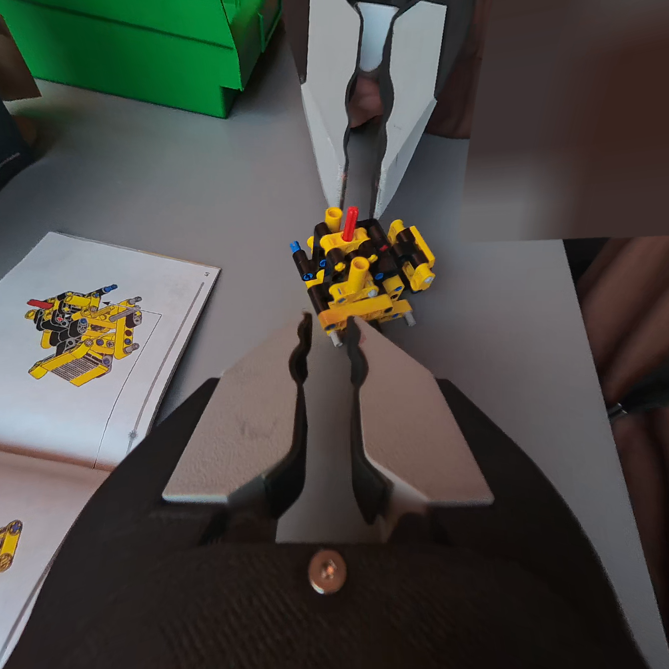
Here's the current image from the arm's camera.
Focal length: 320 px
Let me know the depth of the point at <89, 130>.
about 9.3 in
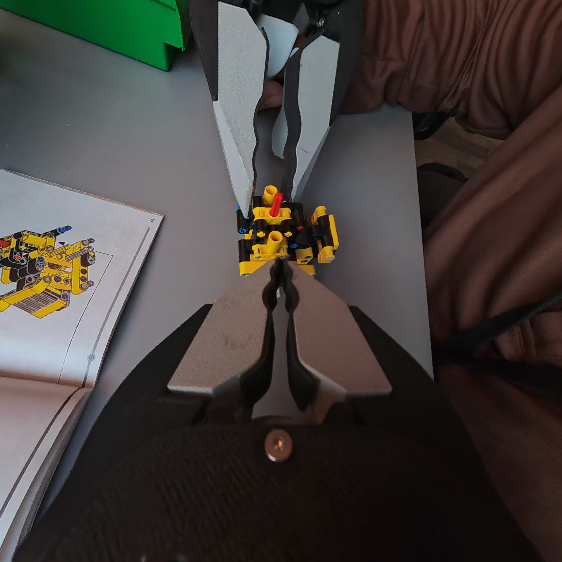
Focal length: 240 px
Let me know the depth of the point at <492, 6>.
about 9.4 in
